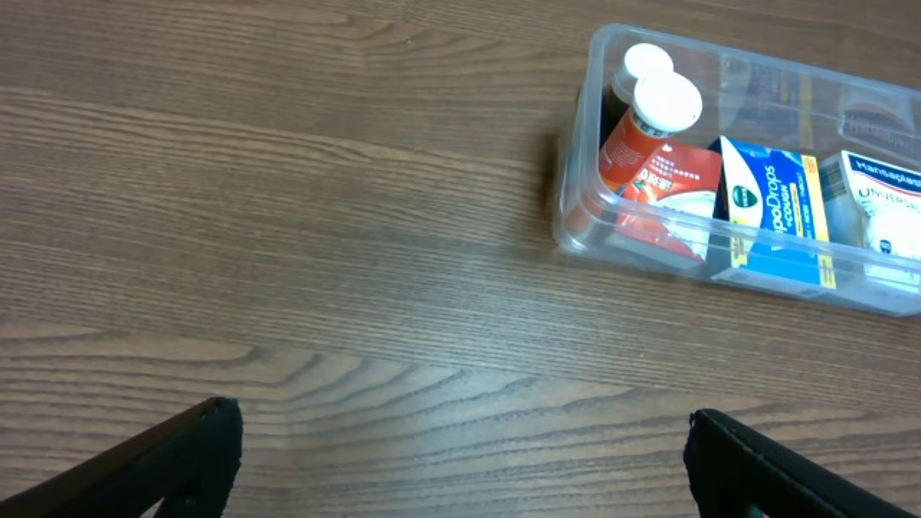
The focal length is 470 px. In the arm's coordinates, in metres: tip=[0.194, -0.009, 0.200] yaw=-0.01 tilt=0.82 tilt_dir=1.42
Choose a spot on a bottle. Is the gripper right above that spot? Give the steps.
Bottle: pixel (667, 108)
Spot straight below the gripper: (412, 429)
Gap right in the picture ≈ 0.112 m
Gap up in the picture ≈ 0.147 m
Picture right, in the arm's axes = (cos(yaw), sin(yaw)) = (cos(-0.01), sin(-0.01)) = (1.000, -0.010)
Picture up, in the arm's axes = (-sin(yaw), cos(yaw)) = (0.010, 1.000)
Move = gap right * picture right + gap up * picture up = 0.112 * (1.000, -0.010) + 0.147 * (0.010, 1.000) = (0.113, 0.146) m
Goal = tip + move = (0.194, -0.009) + (0.113, 0.146) = (0.307, 0.137) m
Length of the move = sqrt(0.113^2 + 0.146^2) = 0.185 m
Lined up (within 0.02 m)? 0.185 >= 0.02, so no
